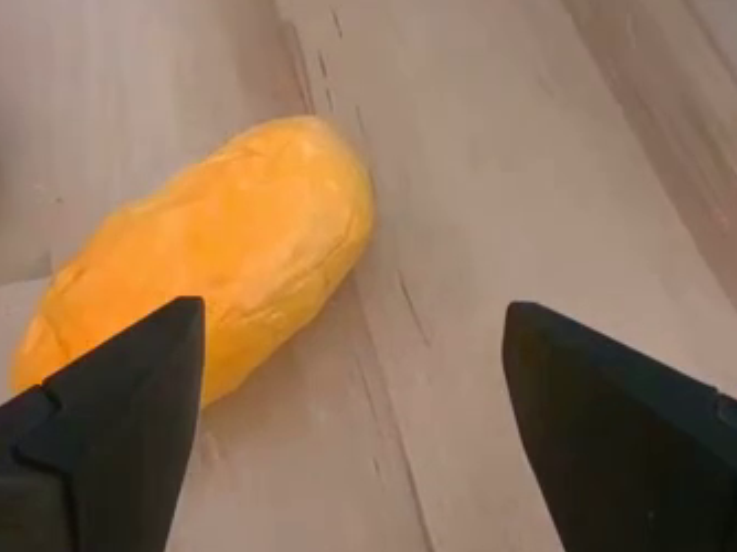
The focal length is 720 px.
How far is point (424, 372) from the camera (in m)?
0.207
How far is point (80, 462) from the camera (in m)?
0.061
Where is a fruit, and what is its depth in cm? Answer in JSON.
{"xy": [197, 252], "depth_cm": 17.2}
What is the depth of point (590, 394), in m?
0.080
